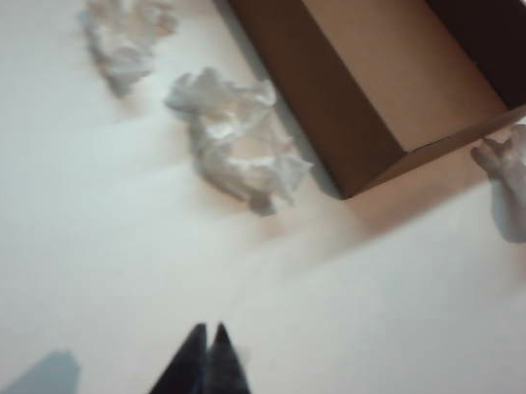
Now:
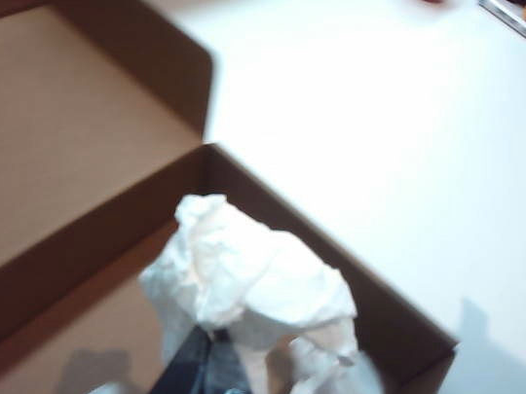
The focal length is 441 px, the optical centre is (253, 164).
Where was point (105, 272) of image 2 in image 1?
out of view
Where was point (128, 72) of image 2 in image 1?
out of view
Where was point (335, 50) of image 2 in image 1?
out of view
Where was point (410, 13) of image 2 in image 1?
out of view
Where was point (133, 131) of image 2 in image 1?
out of view
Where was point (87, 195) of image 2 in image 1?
out of view
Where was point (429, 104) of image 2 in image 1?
out of view
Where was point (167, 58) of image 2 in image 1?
out of view
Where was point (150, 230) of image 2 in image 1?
out of view
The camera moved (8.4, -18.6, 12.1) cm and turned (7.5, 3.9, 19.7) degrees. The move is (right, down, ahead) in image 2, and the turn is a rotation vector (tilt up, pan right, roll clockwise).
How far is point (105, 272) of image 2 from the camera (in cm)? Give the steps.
Same point in image 1: out of view, so can't triangulate
Depth by eye ~ 27.5 cm
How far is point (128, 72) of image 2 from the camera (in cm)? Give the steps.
Same point in image 1: out of view, so can't triangulate
Depth by eye ~ 31.2 cm
